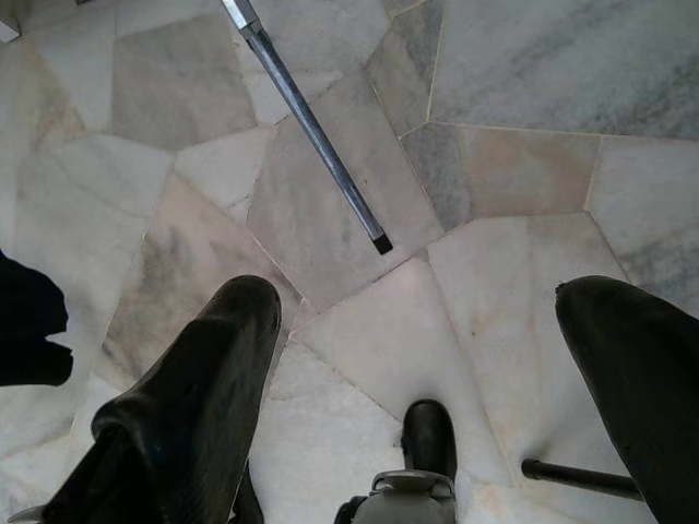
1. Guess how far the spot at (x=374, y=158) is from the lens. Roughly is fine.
About 0.71 meters
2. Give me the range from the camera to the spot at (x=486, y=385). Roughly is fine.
About 0.62 meters
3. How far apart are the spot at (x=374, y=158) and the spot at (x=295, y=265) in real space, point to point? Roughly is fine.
About 0.21 meters
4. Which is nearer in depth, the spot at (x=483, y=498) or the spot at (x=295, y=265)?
The spot at (x=483, y=498)
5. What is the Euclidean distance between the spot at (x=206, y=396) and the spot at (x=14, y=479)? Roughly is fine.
About 0.95 meters
